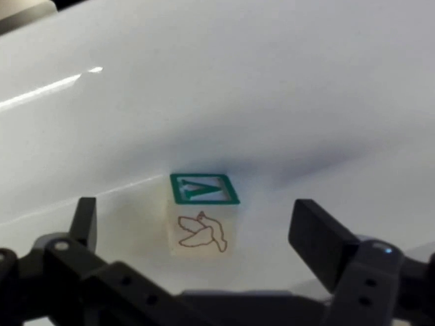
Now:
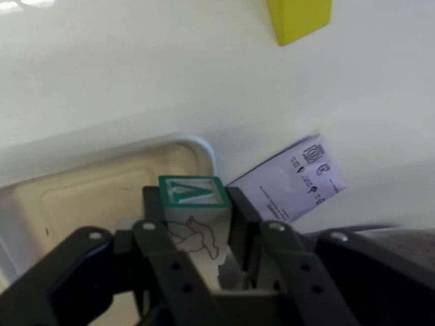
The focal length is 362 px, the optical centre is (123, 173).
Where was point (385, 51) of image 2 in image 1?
out of view
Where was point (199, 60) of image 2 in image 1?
out of view
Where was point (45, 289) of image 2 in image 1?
on the gripper
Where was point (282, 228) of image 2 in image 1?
on the gripper
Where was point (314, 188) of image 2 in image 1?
out of view
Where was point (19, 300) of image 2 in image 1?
on the gripper
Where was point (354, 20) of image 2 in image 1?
out of view
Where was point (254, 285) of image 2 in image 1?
on the gripper
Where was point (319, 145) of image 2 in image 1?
out of view
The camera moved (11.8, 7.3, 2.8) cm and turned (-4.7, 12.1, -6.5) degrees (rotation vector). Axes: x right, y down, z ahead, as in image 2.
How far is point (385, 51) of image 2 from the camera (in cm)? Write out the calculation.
Match in image 1: out of view, so can't triangulate
Estimated depth ≈ 20.8 cm
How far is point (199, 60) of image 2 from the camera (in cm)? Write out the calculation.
Match in image 1: out of view, so can't triangulate
Estimated depth ≈ 19.8 cm
